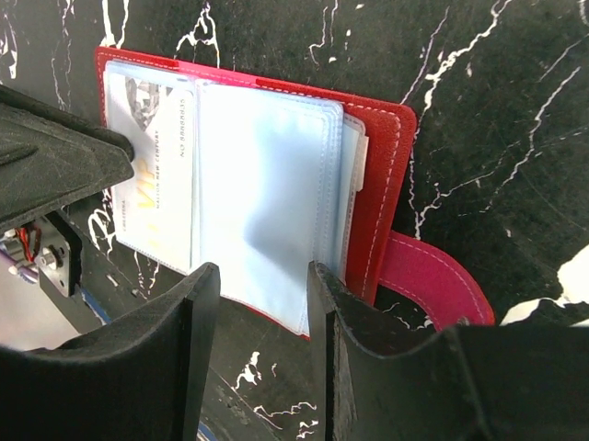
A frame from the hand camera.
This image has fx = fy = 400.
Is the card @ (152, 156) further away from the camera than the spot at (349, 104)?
yep
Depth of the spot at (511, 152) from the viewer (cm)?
roughly 10.8cm
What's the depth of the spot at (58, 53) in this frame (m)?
roughly 0.212m
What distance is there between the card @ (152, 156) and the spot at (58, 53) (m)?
roughly 0.093m
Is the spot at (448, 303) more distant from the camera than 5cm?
yep
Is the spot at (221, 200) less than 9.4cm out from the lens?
nope
